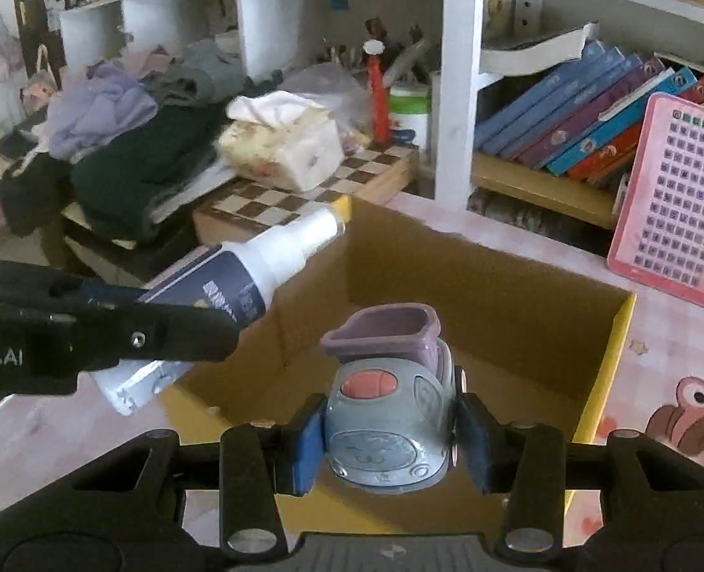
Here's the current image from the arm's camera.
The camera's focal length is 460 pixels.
<question>What is the depth value of pixel [55, 236]?</question>
<answer>63.8 centimeters.</answer>
<question>What is the depth value of pixel [590, 461]?</question>
<answer>7.9 centimeters.</answer>
<question>What is the depth value of pixel [563, 177]?</question>
<answer>56.9 centimeters.</answer>
<question>What is the depth value of pixel [619, 317]?</question>
<answer>26.7 centimeters.</answer>
<question>What is the depth value of pixel [234, 222]?</question>
<answer>49.5 centimeters.</answer>
<question>What is the depth value of pixel [571, 297]?</question>
<answer>29.5 centimeters.</answer>
<question>Can you measure pixel [590, 461] to pixel [571, 297]?</question>
<answer>24.0 centimeters.</answer>
